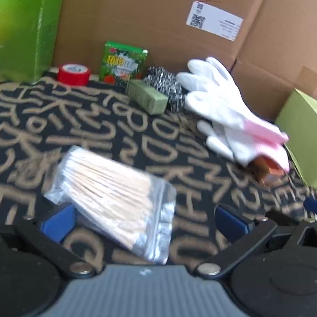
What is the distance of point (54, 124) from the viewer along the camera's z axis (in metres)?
0.200

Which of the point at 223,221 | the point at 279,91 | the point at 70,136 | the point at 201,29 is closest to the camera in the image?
the point at 223,221

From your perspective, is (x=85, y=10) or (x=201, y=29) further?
(x=201, y=29)

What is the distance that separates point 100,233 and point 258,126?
20.5 cm

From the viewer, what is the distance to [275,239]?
0.260 feet

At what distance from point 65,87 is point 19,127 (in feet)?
0.313

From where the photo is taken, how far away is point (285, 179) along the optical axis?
276 millimetres

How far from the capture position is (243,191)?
22.8 cm

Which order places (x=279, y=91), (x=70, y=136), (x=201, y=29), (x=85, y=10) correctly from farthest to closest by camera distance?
(x=279, y=91) > (x=201, y=29) > (x=85, y=10) > (x=70, y=136)

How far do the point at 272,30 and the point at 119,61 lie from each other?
246 millimetres

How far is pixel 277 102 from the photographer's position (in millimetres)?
372

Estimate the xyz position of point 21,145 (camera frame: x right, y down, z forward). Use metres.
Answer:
(-0.122, -0.011, 0.168)

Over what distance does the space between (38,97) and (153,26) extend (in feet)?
0.594

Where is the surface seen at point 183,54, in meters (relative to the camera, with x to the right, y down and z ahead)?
(0.039, -0.155, 0.297)

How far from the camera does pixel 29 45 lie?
198mm

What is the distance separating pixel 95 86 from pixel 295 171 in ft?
1.095

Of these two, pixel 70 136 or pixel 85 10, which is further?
pixel 85 10

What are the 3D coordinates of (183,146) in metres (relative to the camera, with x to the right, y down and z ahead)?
(0.029, -0.013, 0.246)

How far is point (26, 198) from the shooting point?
0.456ft

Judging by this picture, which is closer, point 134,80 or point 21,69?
point 21,69

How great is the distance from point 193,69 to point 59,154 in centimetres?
21.1

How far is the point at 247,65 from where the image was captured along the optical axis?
0.314m

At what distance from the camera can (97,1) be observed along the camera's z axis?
0.743ft
